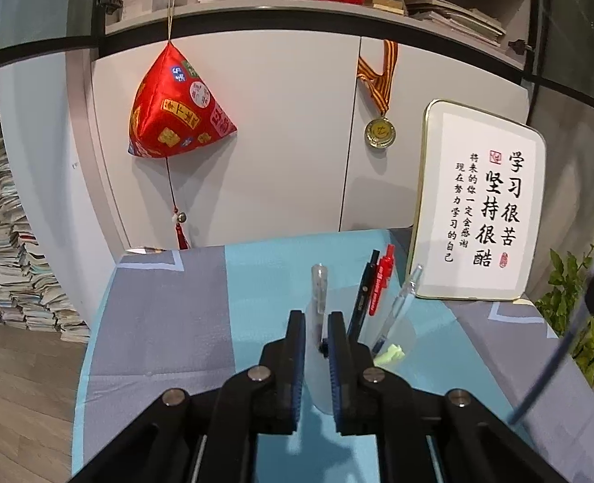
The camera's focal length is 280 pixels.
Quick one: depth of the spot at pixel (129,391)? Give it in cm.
20.5
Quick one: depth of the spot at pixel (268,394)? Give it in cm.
7.2
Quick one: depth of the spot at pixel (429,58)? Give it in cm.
44.0
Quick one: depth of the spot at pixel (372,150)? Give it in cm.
56.0
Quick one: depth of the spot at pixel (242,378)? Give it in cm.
7.4
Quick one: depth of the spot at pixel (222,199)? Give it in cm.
57.3
